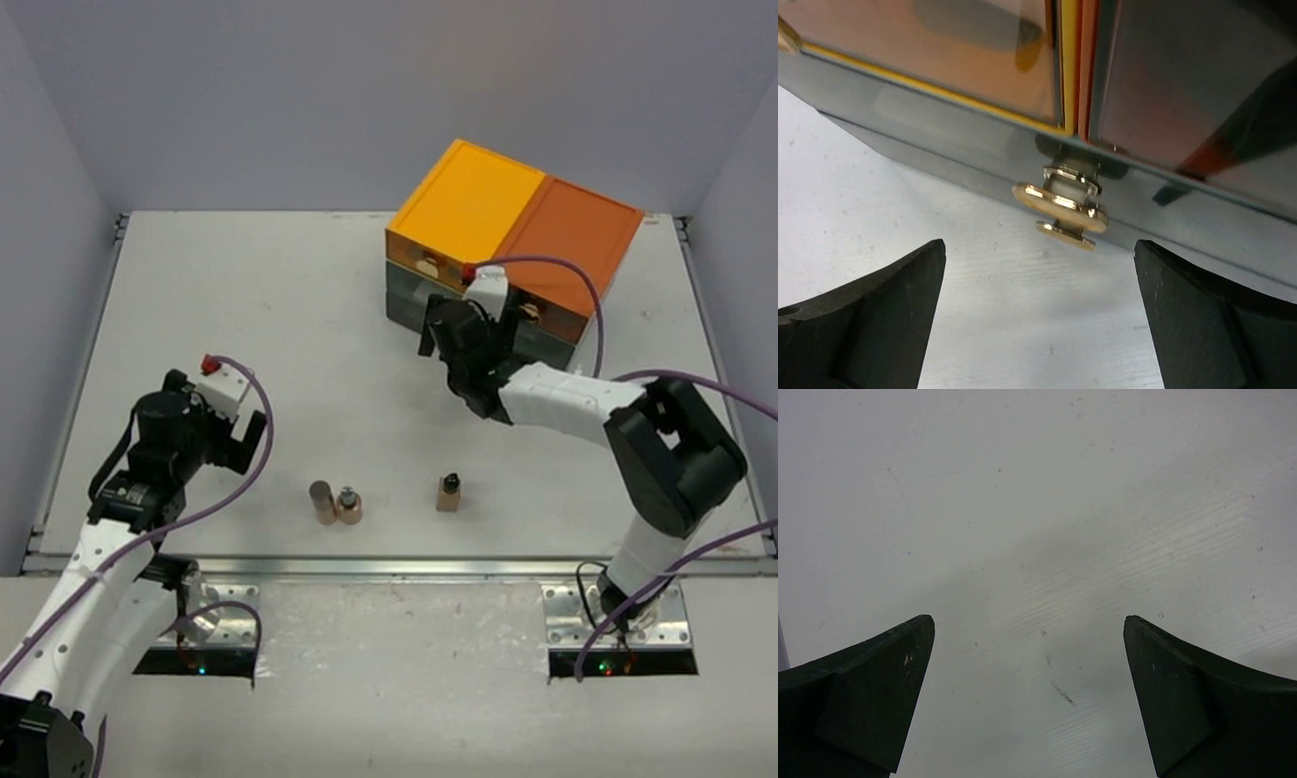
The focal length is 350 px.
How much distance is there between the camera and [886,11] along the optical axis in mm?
77

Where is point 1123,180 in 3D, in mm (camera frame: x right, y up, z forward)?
(29, 5, 116)

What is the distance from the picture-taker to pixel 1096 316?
239mm

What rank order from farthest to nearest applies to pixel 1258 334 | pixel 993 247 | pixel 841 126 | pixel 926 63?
pixel 993 247
pixel 841 126
pixel 926 63
pixel 1258 334

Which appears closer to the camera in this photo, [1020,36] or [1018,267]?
[1020,36]

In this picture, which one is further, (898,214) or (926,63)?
(898,214)

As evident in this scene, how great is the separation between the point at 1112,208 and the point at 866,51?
0.11 metres

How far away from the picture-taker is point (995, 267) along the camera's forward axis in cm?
25.4

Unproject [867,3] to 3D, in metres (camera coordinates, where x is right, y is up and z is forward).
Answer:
(-0.038, 0.043, 0.078)

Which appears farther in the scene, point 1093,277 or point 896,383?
point 1093,277

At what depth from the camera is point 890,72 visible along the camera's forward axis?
10.8 cm

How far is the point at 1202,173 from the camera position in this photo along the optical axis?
0.292ft

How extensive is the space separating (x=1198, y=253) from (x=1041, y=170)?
0.294 feet

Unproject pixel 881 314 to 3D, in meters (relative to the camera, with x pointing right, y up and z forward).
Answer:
(-0.042, -0.033, 0.093)

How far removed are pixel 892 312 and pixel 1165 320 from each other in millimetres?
86

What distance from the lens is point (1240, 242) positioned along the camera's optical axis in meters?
0.13

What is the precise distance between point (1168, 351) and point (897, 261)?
0.315ft

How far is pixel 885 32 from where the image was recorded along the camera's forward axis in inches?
3.38

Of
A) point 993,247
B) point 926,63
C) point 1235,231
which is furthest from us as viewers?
point 993,247

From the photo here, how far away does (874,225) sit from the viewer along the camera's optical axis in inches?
10.63

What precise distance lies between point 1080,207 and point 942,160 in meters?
0.11

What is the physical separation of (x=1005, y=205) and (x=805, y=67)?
15.7cm

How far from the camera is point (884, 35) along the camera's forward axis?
0.287 feet
